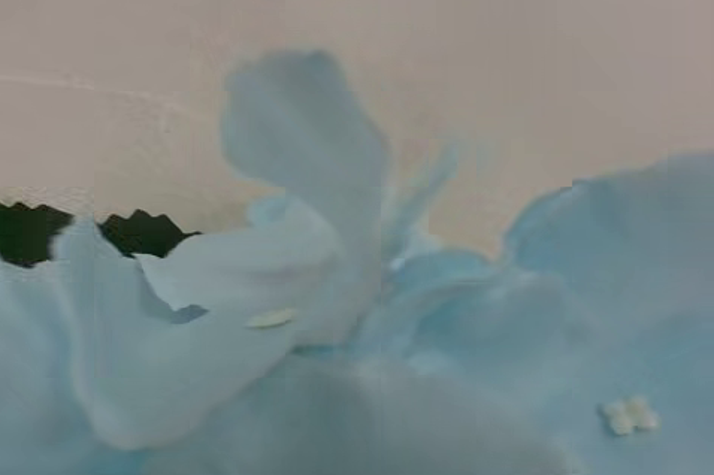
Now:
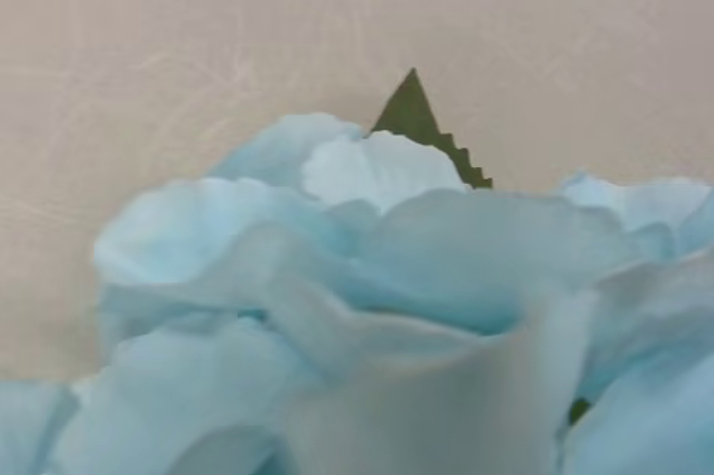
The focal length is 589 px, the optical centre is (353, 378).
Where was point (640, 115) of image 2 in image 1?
out of view
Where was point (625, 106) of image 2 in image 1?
out of view
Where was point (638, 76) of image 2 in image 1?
out of view
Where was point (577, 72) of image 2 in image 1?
out of view
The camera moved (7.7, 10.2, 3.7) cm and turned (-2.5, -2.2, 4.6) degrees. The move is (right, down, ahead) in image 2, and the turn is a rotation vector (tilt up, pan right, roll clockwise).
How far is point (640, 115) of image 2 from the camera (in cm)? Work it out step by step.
Same point in image 1: out of view, so can't triangulate
Depth ≈ 14.4 cm
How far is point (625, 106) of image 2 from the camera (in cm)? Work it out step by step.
Same point in image 1: out of view, so can't triangulate
Depth ≈ 14.3 cm
